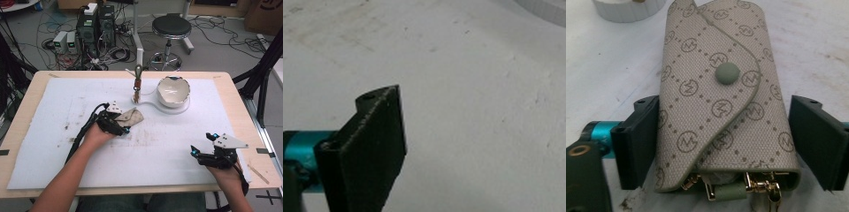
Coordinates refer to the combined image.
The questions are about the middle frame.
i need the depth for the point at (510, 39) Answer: Approx. 0.229 m.
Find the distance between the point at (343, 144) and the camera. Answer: Approx. 0.077 m.
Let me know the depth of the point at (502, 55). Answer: Approx. 0.217 m.
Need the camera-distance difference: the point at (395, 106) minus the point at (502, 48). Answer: Approx. -0.112 m.
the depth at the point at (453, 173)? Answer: Approx. 0.157 m.
